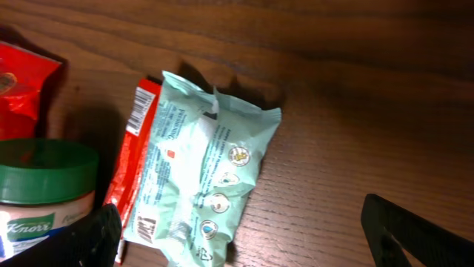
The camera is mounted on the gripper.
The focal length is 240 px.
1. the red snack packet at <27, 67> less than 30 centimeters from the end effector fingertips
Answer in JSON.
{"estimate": true}
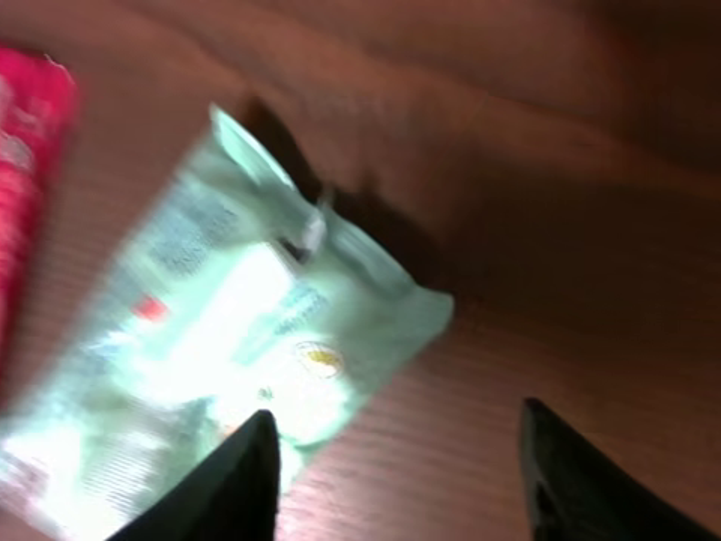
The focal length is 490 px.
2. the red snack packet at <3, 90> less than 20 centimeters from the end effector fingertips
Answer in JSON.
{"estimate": true}
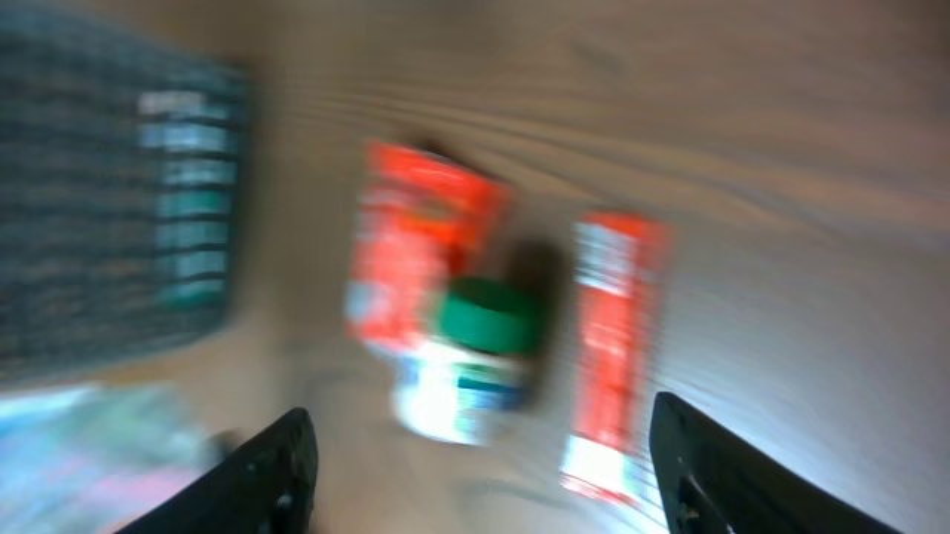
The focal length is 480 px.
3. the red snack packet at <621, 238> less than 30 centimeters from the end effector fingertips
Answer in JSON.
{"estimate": true}
